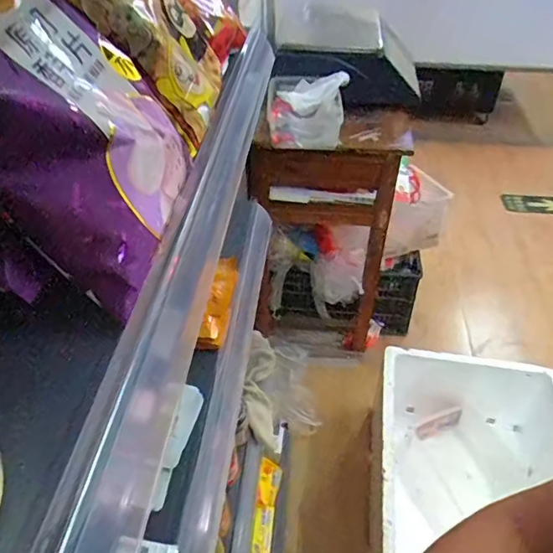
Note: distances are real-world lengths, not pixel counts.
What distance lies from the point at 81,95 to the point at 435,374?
1.332m

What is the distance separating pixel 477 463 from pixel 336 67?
44.39 inches

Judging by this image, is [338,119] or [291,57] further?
[291,57]

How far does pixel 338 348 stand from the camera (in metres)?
1.744

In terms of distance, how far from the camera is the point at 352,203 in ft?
4.481

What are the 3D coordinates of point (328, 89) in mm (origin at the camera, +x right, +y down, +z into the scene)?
(128, -458, 1252)

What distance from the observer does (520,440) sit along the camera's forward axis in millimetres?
1517

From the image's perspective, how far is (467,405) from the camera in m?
1.498

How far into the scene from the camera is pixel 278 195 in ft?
4.546

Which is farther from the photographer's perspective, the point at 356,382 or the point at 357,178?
the point at 356,382

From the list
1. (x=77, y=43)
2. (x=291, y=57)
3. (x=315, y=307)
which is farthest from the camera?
(x=315, y=307)

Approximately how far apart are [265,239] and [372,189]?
1.812ft

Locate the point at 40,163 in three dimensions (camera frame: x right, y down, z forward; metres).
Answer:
(-0.119, -0.057, 0.257)

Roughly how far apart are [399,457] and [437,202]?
772mm

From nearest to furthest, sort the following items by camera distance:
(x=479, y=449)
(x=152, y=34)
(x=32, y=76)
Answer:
(x=32, y=76) → (x=152, y=34) → (x=479, y=449)

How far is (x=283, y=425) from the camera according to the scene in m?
1.302

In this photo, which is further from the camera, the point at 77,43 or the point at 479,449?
the point at 479,449

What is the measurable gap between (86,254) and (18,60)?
0.100 m

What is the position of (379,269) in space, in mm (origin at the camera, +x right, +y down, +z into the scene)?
(333, -23, 1648)

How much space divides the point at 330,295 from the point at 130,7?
1294 millimetres

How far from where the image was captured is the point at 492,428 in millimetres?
1528

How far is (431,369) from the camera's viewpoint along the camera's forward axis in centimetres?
141.3

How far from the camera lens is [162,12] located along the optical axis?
0.414 meters
